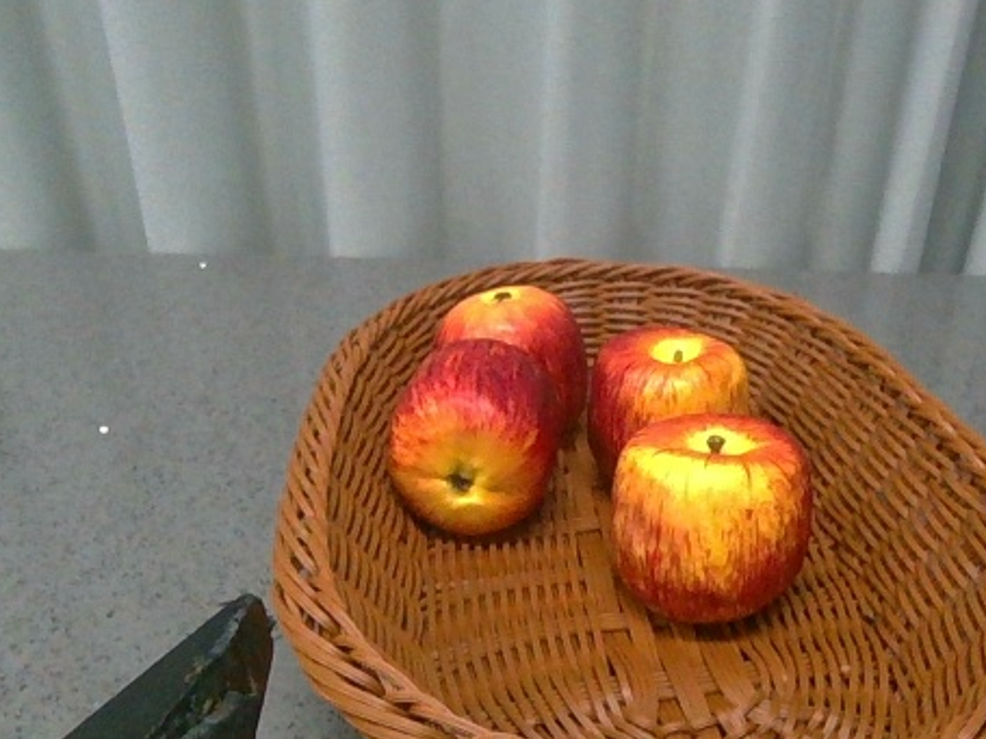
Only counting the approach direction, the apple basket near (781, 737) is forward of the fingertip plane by 9.4 cm.
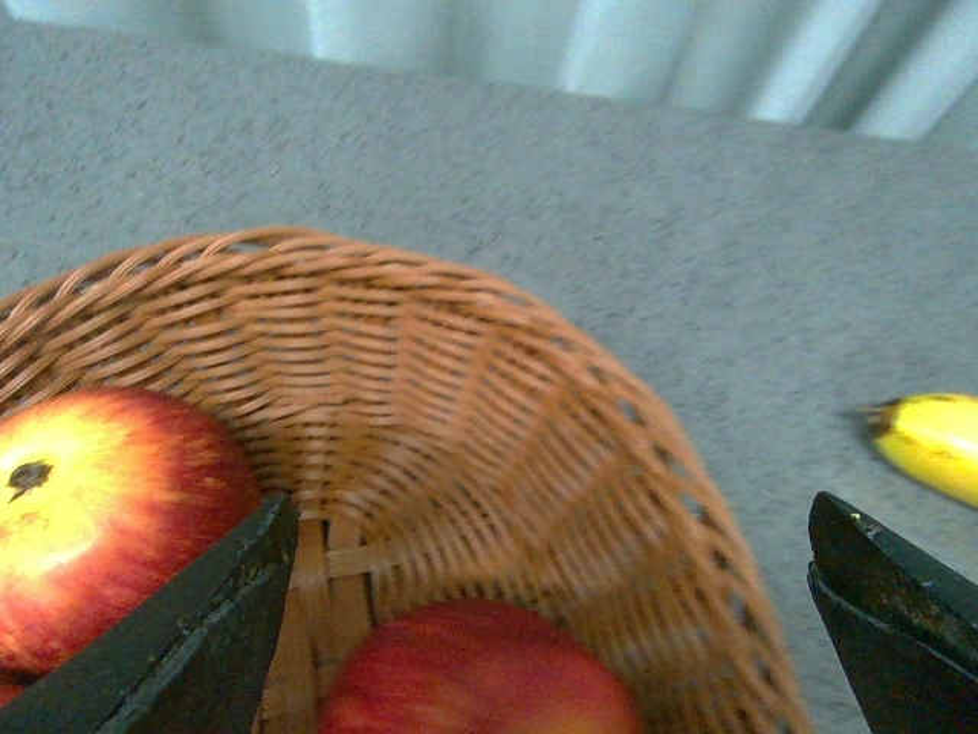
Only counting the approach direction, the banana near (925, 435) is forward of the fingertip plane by 11.0 cm.
